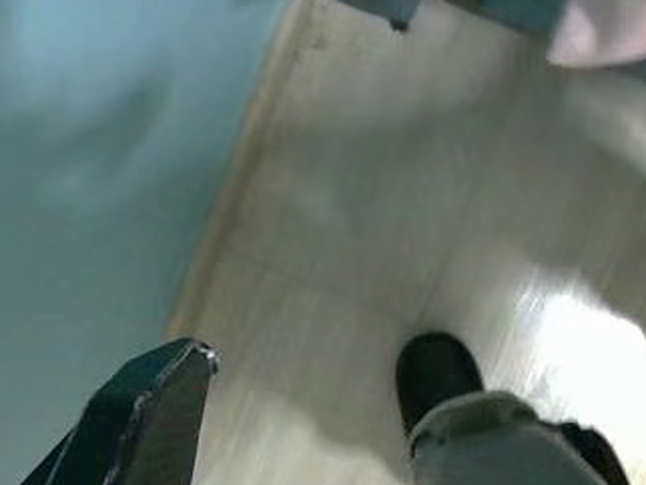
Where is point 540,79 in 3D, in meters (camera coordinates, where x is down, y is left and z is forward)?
(-0.127, -0.169, 0.624)

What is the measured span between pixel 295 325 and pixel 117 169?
1.002 feet

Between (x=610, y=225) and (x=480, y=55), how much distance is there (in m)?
0.170

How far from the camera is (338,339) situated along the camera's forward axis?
65.3 centimetres

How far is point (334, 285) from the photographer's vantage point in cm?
65.0

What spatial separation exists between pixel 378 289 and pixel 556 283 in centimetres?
14.3

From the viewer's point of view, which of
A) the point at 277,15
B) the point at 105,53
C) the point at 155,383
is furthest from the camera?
the point at 277,15

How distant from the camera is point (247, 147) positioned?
639mm

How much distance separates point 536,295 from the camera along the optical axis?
0.642 m

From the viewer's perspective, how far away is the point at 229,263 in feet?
2.145

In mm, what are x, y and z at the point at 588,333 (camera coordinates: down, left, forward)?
(73, -212, 642)

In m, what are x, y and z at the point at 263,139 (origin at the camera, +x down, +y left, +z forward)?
(-0.081, 0.046, 0.641)

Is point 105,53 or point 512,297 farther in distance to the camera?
point 512,297

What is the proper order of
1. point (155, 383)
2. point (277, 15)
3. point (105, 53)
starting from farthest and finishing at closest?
point (277, 15)
point (105, 53)
point (155, 383)

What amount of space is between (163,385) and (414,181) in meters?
0.557

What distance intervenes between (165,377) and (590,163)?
0.585 metres

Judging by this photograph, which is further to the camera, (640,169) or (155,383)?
(640,169)

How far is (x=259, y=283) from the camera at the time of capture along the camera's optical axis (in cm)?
65.2

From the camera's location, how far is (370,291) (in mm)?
649

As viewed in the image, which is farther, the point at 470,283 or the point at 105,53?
the point at 470,283

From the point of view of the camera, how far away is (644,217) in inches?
24.87

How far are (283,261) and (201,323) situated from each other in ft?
0.266

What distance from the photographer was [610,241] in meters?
0.635
